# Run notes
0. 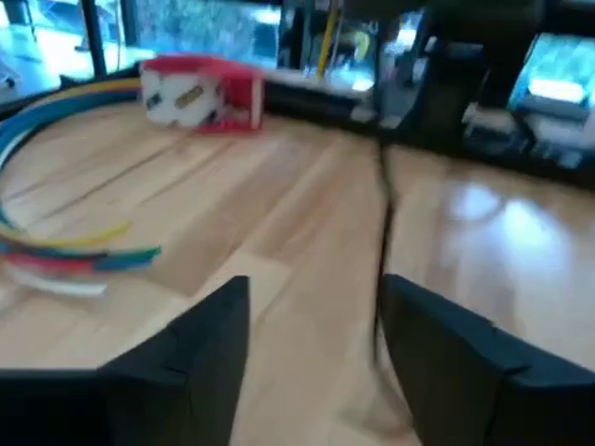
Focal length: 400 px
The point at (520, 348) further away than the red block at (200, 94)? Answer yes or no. No.
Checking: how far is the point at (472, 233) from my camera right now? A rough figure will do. 306 mm.
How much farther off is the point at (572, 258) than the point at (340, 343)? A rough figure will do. 86 mm.
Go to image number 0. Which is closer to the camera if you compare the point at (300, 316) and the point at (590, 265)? The point at (300, 316).
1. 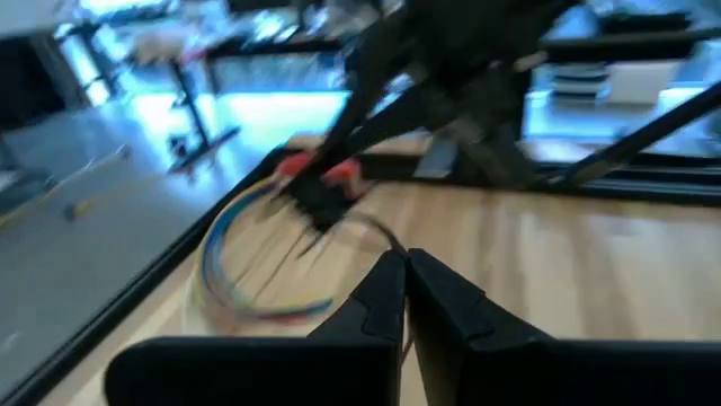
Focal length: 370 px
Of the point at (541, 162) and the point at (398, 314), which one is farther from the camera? The point at (541, 162).
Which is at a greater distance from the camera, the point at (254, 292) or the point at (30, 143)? The point at (30, 143).
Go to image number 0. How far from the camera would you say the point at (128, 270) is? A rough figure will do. 233 mm.
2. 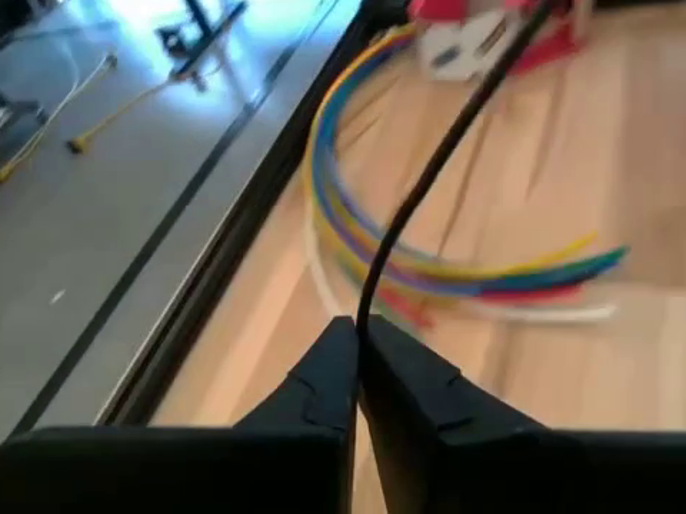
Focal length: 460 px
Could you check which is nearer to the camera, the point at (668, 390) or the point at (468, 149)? The point at (668, 390).
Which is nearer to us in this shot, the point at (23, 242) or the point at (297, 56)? The point at (23, 242).
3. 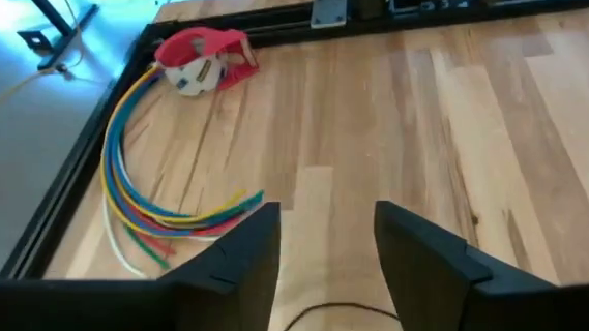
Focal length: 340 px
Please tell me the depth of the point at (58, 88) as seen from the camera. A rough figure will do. 2174 mm.
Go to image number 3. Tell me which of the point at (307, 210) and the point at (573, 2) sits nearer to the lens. The point at (307, 210).
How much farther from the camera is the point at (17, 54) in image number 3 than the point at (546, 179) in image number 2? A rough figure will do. 2249 mm.
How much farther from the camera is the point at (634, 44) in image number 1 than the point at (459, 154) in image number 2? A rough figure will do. 416 mm.
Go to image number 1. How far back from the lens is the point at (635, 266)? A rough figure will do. 416 mm.
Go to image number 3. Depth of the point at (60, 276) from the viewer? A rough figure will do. 353 mm.
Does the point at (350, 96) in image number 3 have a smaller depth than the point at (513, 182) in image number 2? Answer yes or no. No.
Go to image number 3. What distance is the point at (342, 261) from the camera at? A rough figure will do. 303 mm.
